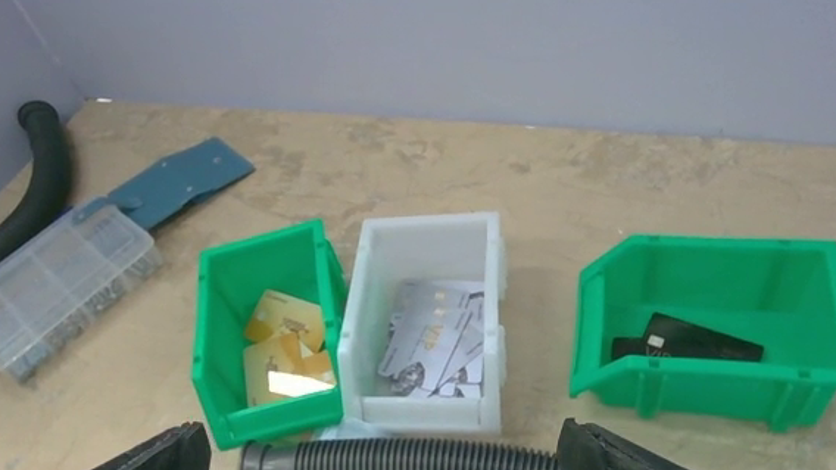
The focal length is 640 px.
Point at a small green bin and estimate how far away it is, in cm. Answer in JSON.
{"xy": [760, 289], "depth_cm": 49.7}
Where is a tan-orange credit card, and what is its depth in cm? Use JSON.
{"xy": [283, 314], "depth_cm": 61.5}
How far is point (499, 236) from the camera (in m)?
0.527
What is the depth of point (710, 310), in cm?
52.3
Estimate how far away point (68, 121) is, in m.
0.991
